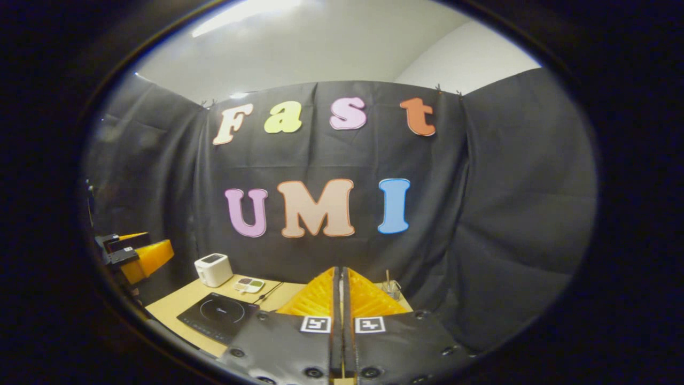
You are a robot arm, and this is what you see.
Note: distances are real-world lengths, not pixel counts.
Please estimate how far the spot at (308,261) lies from the spot at (442,145).
Answer: 107.5 centimetres
Please estimate how far the spot at (276,255) lies from the spot at (299,71).
Answer: 227.5 centimetres
Please estimate how far the spot at (420,137) lies from the spot at (395,181).
Answer: 34.4 centimetres
How much distance separates the camera from the spot at (308,261)?
Answer: 83.7 centimetres
Which one is closer up, the spot at (299,71) or the spot at (420,137)?
Answer: the spot at (420,137)
I'd like the distance from the camera to the spot at (276,255).
Answer: 82.9 centimetres
Please tell me the depth of the spot at (395,181) as seen from the camera.
Answer: 83.5 centimetres
Please tell me the depth of the spot at (442,145) as seen from the camera.
Answer: 85.7 centimetres
